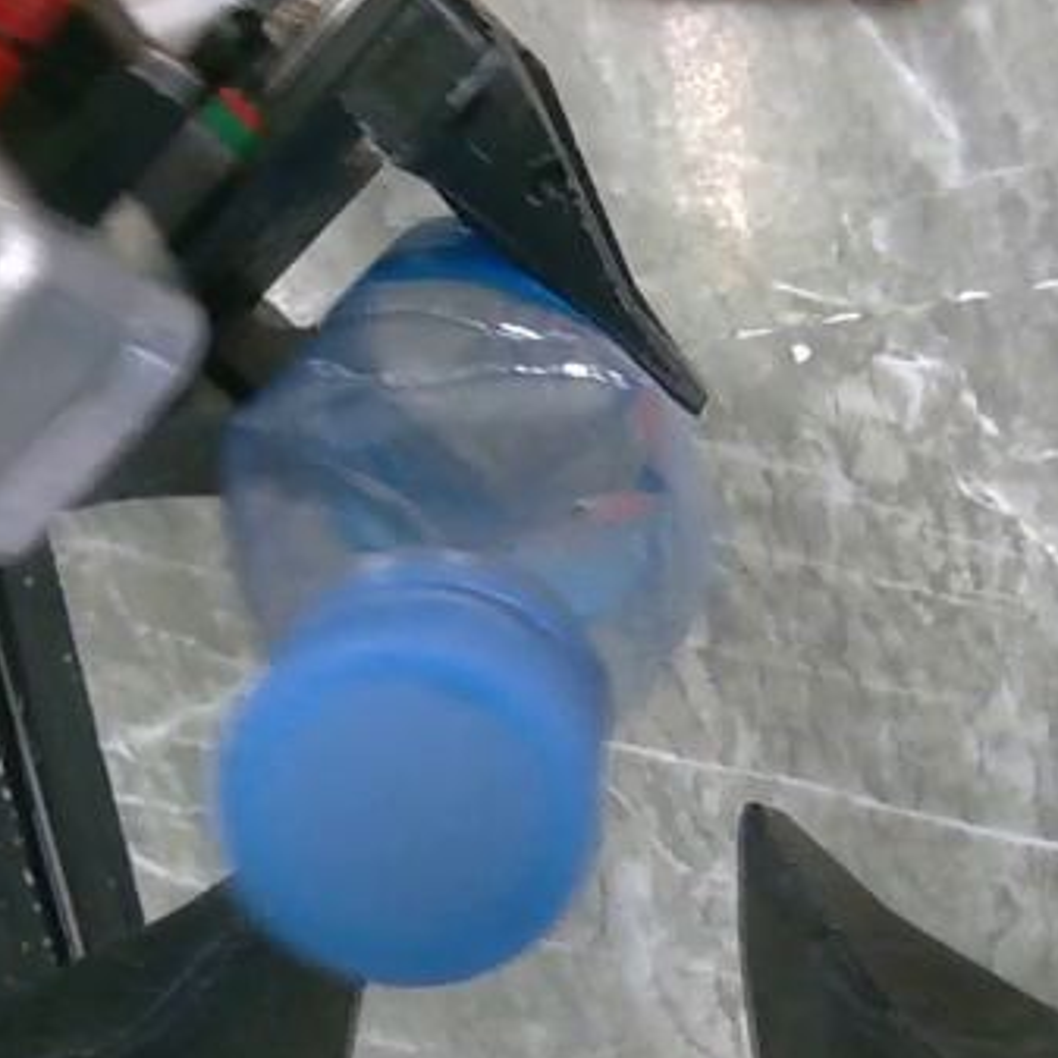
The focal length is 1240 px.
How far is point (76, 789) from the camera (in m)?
0.432
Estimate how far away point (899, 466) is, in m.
0.402
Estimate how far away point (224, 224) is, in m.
0.174
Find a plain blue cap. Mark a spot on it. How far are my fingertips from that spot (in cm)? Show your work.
Where the fingertips would meet: pixel (550, 837), depth ≈ 14.9 cm
Plain blue cap: pixel (406, 783), depth ≈ 10.0 cm
Forward = object depth - fingertip depth = 10.0 - 14.9 = -4.9 cm
Right of the fingertips ≈ -1.0 cm
Down from the fingertips ≈ -1.0 cm
Straight-line distance = √(forward² + right² + down²) = √((-4.9)² + (-1.0)² + (-1.0)²) = 5.1 cm
